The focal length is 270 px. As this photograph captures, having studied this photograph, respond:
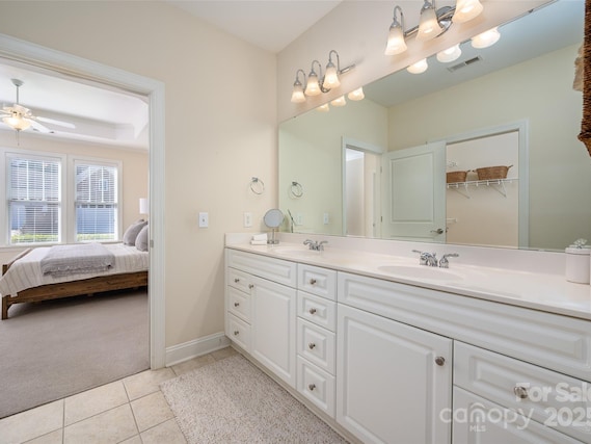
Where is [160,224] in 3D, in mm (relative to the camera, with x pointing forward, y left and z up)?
(1904, 979, -15)

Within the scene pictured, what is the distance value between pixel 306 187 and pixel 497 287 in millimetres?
1688

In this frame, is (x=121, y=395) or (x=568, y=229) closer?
(x=568, y=229)

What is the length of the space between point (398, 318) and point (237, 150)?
6.09ft

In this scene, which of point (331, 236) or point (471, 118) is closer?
point (471, 118)

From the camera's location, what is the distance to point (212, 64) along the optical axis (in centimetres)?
218

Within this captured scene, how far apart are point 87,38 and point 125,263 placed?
2734 millimetres

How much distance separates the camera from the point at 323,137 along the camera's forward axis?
2257mm

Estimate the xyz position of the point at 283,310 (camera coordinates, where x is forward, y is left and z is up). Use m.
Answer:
(1.60, 0.08, -0.53)

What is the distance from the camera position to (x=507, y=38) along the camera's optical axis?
4.18ft

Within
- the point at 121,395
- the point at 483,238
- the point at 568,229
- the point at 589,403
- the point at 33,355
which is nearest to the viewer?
the point at 589,403

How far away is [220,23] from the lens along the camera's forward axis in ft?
7.03

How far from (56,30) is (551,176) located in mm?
2705

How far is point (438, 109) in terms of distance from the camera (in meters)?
1.55

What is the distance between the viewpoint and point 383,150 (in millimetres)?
1801

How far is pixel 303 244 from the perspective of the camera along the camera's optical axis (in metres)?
2.27

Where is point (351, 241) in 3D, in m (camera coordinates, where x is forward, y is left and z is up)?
(1.97, -0.41, -0.15)

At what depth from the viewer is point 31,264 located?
9.61 ft

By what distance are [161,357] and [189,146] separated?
159cm

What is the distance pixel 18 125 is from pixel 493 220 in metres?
5.09

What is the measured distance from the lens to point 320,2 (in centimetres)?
196

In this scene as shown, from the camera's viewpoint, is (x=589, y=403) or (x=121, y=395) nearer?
(x=589, y=403)

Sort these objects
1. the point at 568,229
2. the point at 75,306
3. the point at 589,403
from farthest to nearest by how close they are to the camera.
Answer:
the point at 75,306 > the point at 568,229 > the point at 589,403
